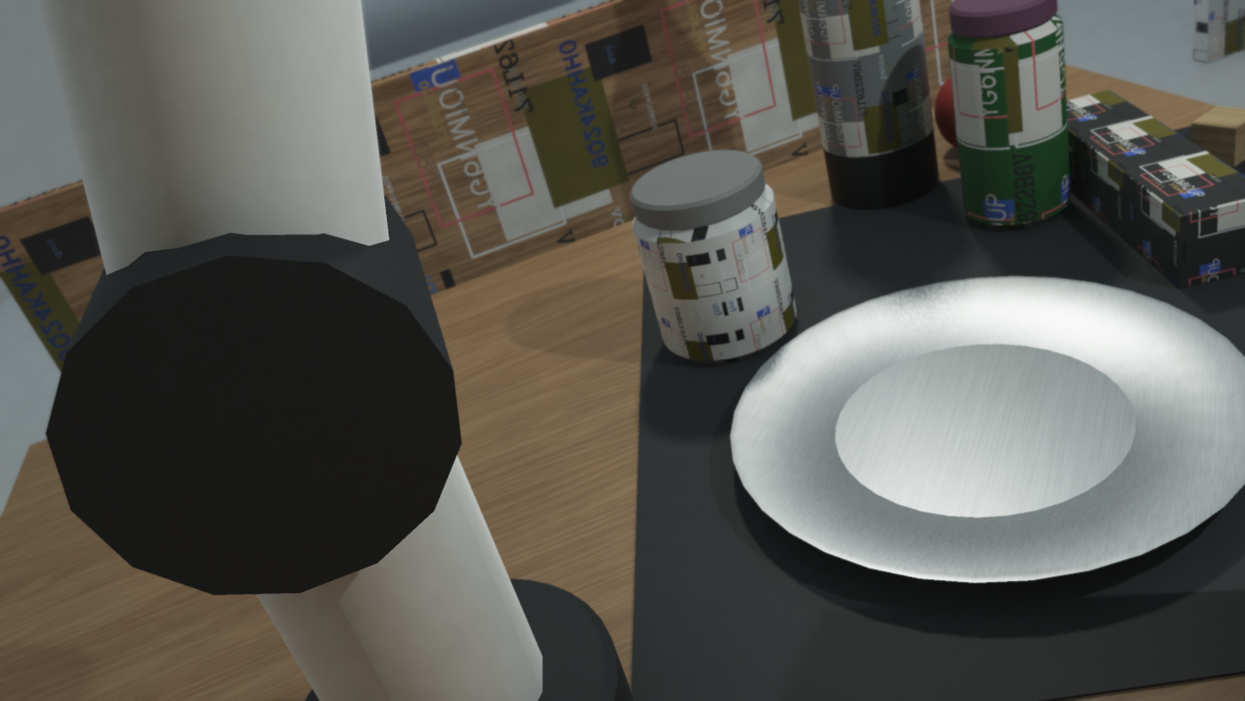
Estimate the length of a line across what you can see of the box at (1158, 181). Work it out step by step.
Physical size ≈ 6.5 cm
Edges: (1123, 237), (1186, 138)
Size in the image = √((1186 - 1123)² + (237 - 138)²) = 117 px
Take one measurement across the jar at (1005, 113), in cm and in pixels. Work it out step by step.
Physical size ≈ 6.3 cm
Edges: (955, 115), (1067, 111)
Size in the image = √((1067 - 955)² + (115 - 111)²) = 112 px
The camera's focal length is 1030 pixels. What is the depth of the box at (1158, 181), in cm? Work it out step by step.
Distance from the camera = focal length × physical size / size in the image = 1030 × 6.5 / 117 = 57.2 cm
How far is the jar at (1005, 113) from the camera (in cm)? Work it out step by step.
Distance from the camera = focal length × physical size / size in the image = 1030 × 6.3 / 112 = 57.9 cm
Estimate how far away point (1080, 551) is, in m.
0.39
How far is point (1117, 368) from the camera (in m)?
0.49
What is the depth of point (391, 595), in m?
0.31
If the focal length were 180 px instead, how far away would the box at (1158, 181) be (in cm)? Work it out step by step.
Distance from the camera = focal length × physical size / size in the image = 180 × 6.5 / 117 = 10.0 cm
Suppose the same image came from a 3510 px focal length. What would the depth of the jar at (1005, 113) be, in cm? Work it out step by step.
Distance from the camera = focal length × physical size / size in the image = 3510 × 6.3 / 112 = 197.4 cm
